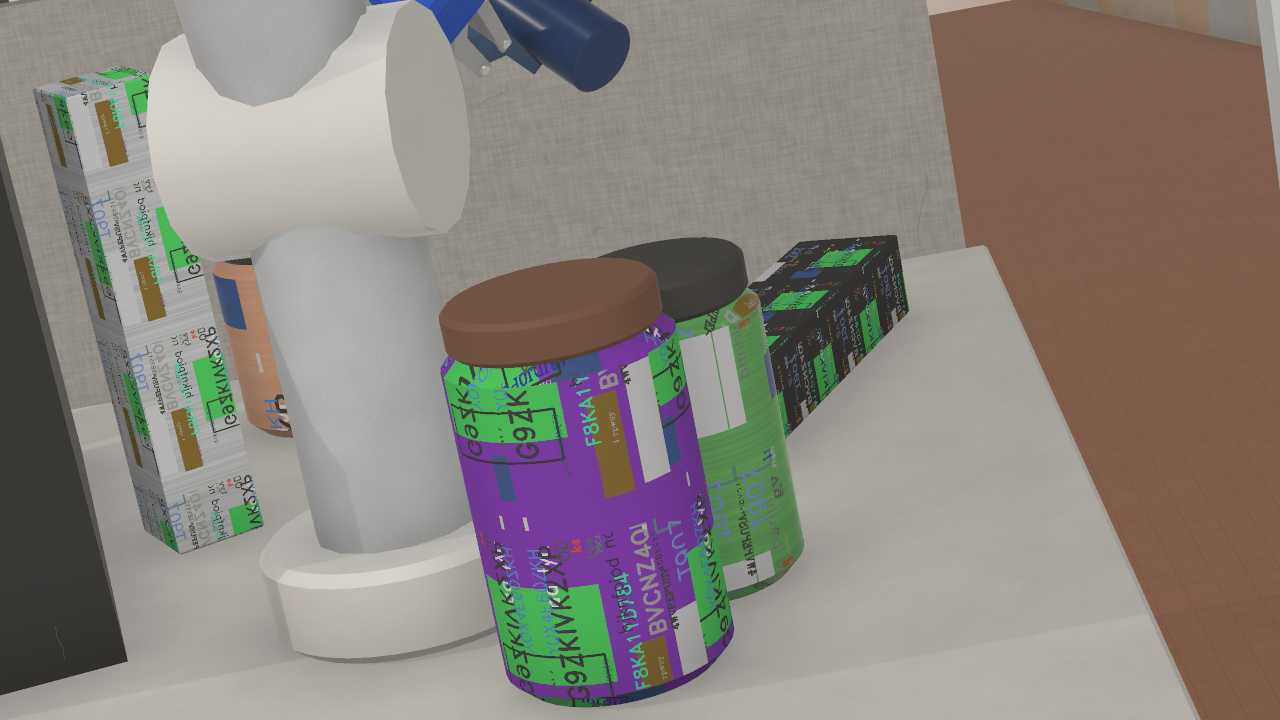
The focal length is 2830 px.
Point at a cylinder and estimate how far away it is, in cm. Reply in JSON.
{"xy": [568, 38], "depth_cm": 127.8}
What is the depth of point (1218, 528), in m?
2.83
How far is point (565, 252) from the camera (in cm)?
172.8
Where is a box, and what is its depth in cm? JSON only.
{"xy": [148, 315], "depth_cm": 115.0}
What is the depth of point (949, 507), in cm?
105.9
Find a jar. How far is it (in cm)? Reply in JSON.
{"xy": [585, 481], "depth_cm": 91.3}
